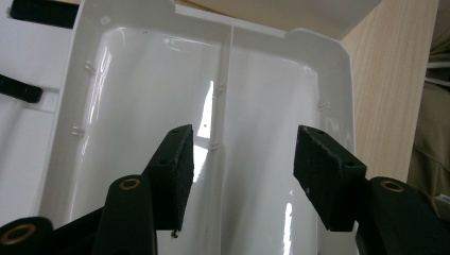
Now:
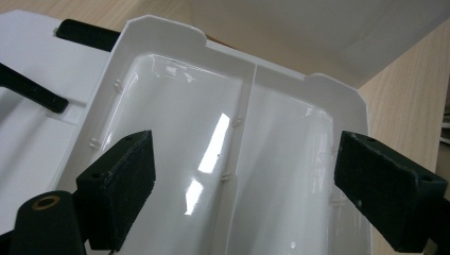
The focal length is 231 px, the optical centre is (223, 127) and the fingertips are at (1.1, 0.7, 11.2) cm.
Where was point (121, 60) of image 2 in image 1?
[87, 38]
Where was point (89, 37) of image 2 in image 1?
[47, 15]
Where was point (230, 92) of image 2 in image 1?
[210, 59]
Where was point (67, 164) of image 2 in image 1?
[53, 155]
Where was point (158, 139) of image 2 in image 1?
[143, 118]
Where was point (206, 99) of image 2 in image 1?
[185, 69]
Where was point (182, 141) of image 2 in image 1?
[166, 116]
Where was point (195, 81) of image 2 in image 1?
[172, 51]
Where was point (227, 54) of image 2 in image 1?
[200, 18]
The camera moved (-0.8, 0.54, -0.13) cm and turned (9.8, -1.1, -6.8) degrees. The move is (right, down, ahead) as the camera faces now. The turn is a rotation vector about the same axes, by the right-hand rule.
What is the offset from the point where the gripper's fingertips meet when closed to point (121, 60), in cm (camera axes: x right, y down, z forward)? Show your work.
Match in image 1: (87, 38)
Lens distortion: small
Corrected for the turn = (87, 38) rotated by (-9.8, 1.1, 6.8) degrees = (108, 68)
Parallax in x = 108 - 121 = -13 px
Pixels from centre = 108 - 223 = -115 px
Depth = (focal length * move right - pixels from centre * move ahead) / parallax = (231 * (-0.8) - (-115) * (-0.13)) / (-13) = (-184.8 - 14.95) / (-13) = -199.75 / (-13) = 15.4 cm
Right of the camera = (x - centre x) * depth / focal length = (121 - 223) * 15.4 / 231 = -6.8 cm
Down from the camera = (y - centre y) * depth / focal length = (60 - 127) * 15.4 / 231 = -4.5 cm
Offset = (right, down, depth) - fingertips = (-6.8, -4.5, 15.4) - (1.1, 0.7, 11.2) = (-7.9, -5.2, 4.2) cm
Between the fingers? no
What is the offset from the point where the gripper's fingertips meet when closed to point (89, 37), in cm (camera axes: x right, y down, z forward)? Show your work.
Match in image 1: (47, 15)
Lens distortion: small
Corrected for the turn = (47, 15) rotated by (-9.8, 1.1, 6.8) degrees = (77, 44)
Parallax in x = 77 - 89 = -12 px
Pixels from centre = 77 - 223 = -146 px
Depth = (focal length * move right - pixels from centre * move ahead) / parallax = (231 * (-0.8) - (-146) * (-0.13)) / (-12) = (-184.8 - 18.98) / (-12) = -203.78 / (-12) = 17.0 cm
Right of the camera: about -10.0 cm
Down from the camera: about -6.7 cm
Offset = (right, down, depth) - fingertips = (-10.0, -6.7, 17.0) - (1.1, 0.7, 11.2) = (-11.1, -7.4, 5.8) cm
Between the fingers? no
